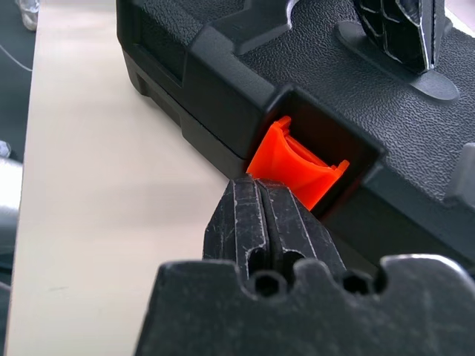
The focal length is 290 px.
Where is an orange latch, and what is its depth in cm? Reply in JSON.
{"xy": [280, 159], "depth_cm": 9.5}
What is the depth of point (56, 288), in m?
0.101
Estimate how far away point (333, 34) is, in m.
0.115
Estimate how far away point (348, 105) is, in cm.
9.5
